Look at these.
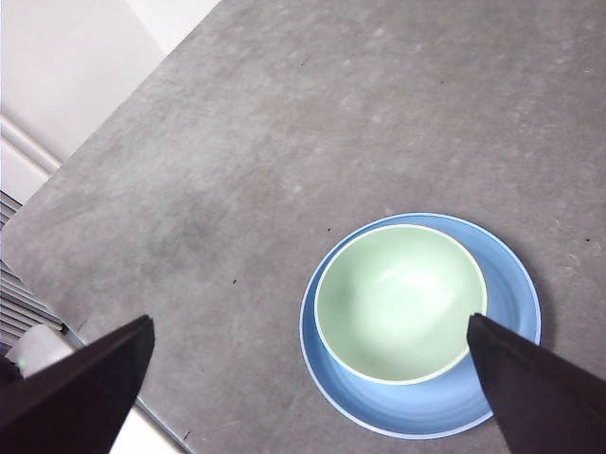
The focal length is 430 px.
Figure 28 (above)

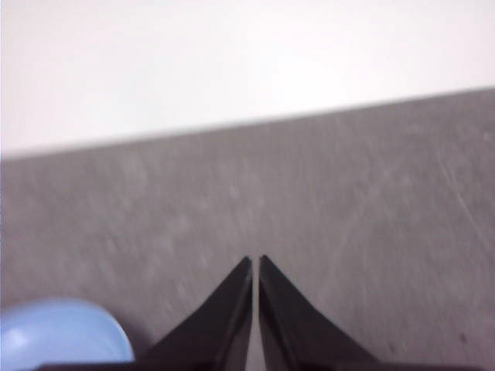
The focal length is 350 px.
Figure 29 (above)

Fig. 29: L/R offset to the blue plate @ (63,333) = Left: 16.6 centimetres.
